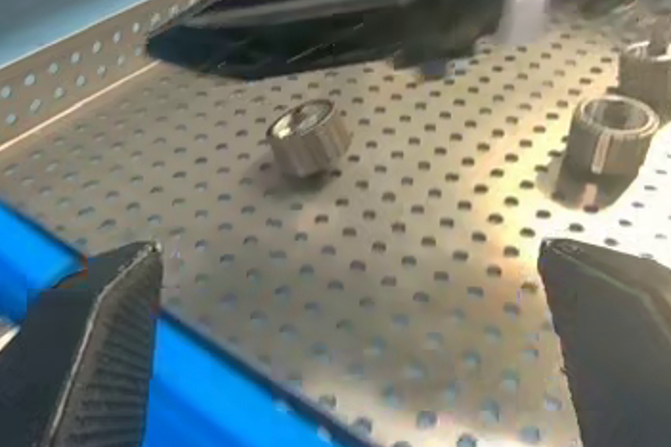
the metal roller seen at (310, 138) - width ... 3.4 cm
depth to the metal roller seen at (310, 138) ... 33.6 cm
